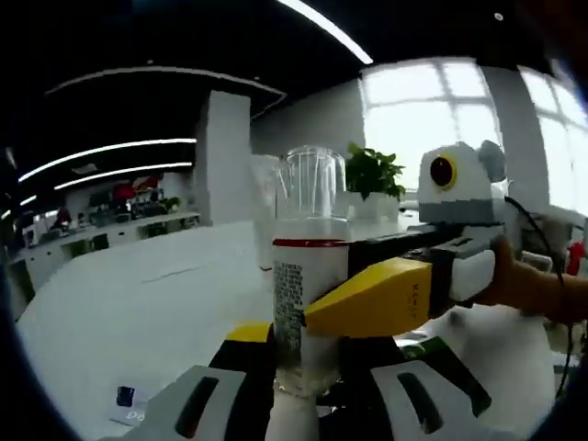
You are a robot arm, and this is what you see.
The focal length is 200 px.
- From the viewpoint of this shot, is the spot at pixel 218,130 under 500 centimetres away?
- yes
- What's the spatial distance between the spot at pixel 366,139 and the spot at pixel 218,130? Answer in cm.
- 202 centimetres
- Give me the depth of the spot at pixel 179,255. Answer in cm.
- 42 centimetres
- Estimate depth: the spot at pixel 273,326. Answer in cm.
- 9 centimetres
